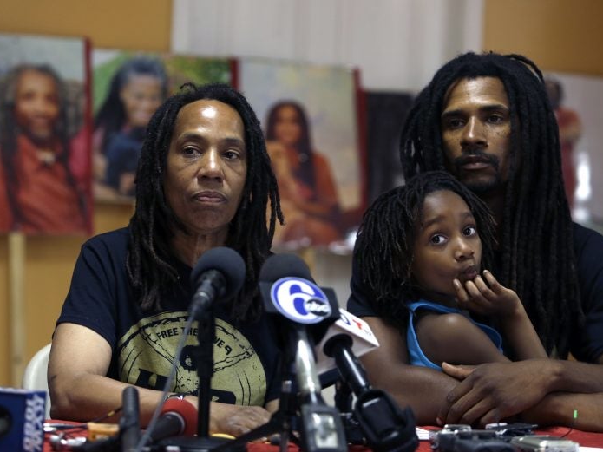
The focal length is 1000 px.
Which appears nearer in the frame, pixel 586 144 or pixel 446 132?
pixel 446 132

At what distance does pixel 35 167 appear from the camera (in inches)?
193

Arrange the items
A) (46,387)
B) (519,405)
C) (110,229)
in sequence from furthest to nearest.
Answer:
(110,229) → (46,387) → (519,405)

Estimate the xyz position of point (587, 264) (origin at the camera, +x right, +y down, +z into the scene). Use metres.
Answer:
(0.86, 0.12, 3.01)

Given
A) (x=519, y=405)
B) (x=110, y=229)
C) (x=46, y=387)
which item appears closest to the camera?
(x=519, y=405)

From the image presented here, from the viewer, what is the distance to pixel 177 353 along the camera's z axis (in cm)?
172

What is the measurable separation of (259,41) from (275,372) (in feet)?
10.0

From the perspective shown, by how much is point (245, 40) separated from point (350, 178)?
3.04ft

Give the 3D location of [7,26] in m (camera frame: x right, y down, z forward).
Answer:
(-1.48, -1.01, 5.05)

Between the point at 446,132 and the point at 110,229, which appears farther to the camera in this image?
the point at 110,229

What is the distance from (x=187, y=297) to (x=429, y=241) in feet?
2.22

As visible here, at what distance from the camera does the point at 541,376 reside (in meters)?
2.53

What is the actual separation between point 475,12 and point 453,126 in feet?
8.79

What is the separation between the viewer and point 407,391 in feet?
8.41

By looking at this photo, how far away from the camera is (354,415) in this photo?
1.79 meters

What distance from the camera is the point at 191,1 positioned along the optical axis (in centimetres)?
525

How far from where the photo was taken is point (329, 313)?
1711mm

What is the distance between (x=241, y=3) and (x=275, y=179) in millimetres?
2661

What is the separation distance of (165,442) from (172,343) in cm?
75

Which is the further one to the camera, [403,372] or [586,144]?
[586,144]

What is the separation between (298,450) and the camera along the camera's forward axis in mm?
2047

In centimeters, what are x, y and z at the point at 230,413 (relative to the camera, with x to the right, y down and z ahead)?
(-16, 41, 220)

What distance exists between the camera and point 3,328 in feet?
16.3
